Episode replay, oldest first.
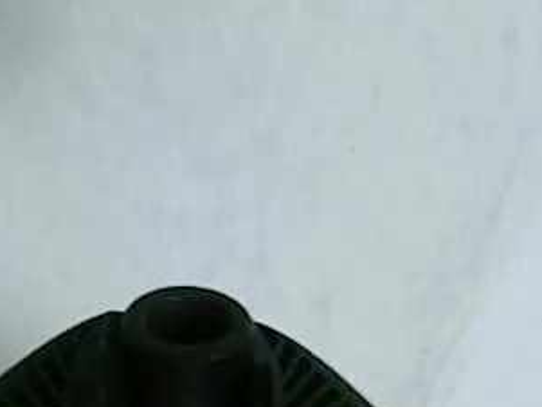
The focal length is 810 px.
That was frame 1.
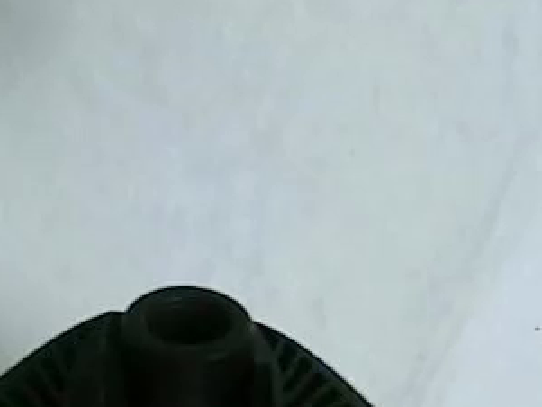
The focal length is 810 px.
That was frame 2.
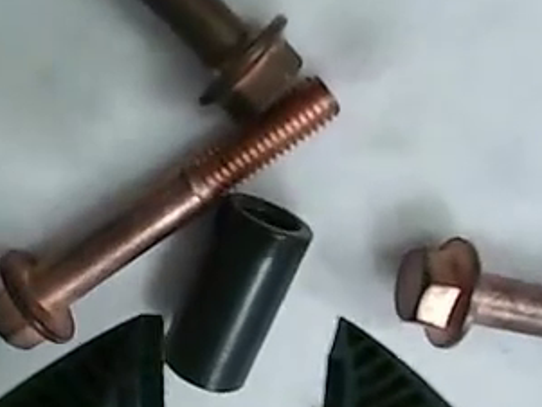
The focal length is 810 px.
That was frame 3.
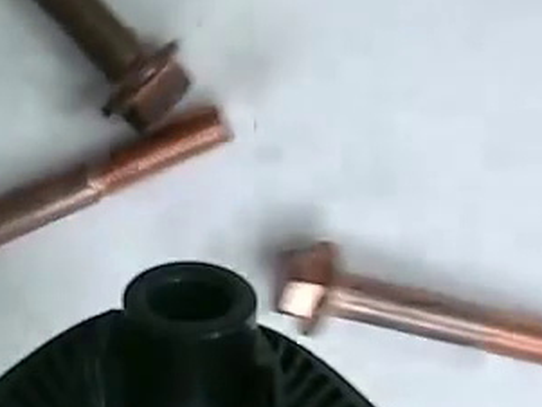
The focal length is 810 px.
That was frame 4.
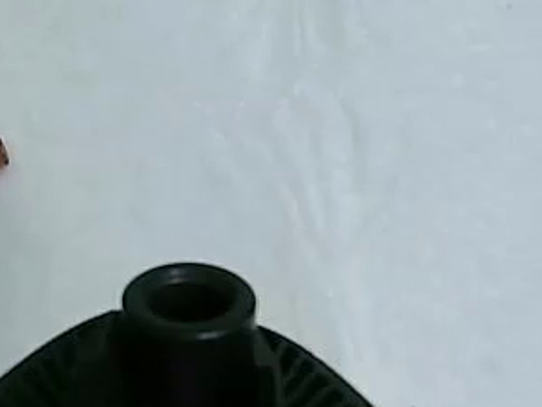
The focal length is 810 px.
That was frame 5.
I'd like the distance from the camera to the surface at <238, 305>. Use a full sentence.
From where the picture was taken, the surface at <238, 305> is about 127 mm away.

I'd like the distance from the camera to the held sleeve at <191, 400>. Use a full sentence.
The held sleeve at <191, 400> appears at a camera distance of 122 mm.

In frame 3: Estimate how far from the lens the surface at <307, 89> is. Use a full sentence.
Looking through the camera, the surface at <307, 89> is about 140 mm away.

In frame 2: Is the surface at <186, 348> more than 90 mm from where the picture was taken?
yes

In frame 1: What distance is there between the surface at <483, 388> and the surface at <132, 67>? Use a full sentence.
Going straight from the surface at <483, 388> to the surface at <132, 67> covers 143 mm.

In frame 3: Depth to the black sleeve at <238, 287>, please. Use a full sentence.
Judging by eye, the black sleeve at <238, 287> is 142 mm from the camera.

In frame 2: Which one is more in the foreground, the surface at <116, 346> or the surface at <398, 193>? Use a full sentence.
Out of the surface at <116, 346> and the surface at <398, 193>, closest to the camera is the surface at <116, 346>.

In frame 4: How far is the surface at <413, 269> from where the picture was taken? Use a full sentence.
The distance from the camera to the surface at <413, 269> is 175 mm.

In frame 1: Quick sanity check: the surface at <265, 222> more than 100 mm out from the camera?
yes

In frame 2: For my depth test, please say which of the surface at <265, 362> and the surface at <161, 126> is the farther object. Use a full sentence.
Of the two, the surface at <265, 362> and the surface at <161, 126>, the farther is the surface at <161, 126>.

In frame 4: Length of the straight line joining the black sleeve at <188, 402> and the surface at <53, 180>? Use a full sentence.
A straight line from the black sleeve at <188, 402> to the surface at <53, 180> would be 61 mm long.

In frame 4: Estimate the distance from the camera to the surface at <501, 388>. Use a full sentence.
Measured from the camera, the surface at <501, 388> is 186 mm away.

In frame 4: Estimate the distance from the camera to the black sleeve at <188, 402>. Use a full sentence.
The black sleeve at <188, 402> is at a depth of 120 mm.

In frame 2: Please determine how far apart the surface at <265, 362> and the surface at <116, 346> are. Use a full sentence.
The distance separating the surface at <265, 362> and the surface at <116, 346> is roughly 24 mm.

